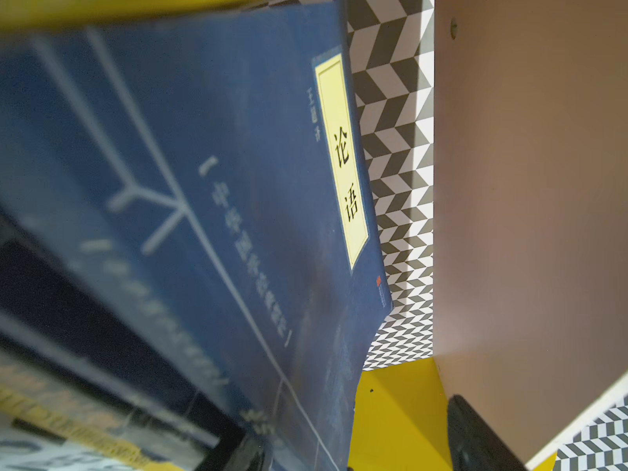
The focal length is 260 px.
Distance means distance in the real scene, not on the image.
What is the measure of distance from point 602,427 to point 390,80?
0.939 m

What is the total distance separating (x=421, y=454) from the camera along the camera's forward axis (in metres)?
0.356

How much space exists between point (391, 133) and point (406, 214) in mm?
90

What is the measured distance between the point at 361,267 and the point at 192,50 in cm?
14.7

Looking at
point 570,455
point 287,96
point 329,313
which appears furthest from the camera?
point 570,455

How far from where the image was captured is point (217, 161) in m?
0.068

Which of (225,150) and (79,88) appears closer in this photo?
(79,88)

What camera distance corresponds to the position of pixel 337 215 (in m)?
0.145

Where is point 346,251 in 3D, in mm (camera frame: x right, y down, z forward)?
(21, 10, 158)

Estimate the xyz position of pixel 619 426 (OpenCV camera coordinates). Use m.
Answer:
(0.764, 0.446, 0.550)

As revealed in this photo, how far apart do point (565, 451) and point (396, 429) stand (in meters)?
0.560

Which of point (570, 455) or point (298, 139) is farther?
point (570, 455)

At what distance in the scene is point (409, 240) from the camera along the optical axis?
31.1 centimetres

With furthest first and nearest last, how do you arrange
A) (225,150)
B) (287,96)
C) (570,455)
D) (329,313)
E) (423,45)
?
1. (570,455)
2. (423,45)
3. (329,313)
4. (287,96)
5. (225,150)

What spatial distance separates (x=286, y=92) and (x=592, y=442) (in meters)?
0.980

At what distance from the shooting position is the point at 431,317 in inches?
15.41

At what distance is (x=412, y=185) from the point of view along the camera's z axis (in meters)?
0.268

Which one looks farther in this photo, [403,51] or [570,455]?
[570,455]

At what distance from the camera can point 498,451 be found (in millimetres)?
61

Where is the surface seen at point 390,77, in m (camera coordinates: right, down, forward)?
(0.063, -0.118, 0.211)

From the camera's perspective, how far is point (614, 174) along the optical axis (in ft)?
0.213

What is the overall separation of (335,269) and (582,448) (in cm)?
89.6

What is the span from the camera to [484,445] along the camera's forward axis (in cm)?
6.3
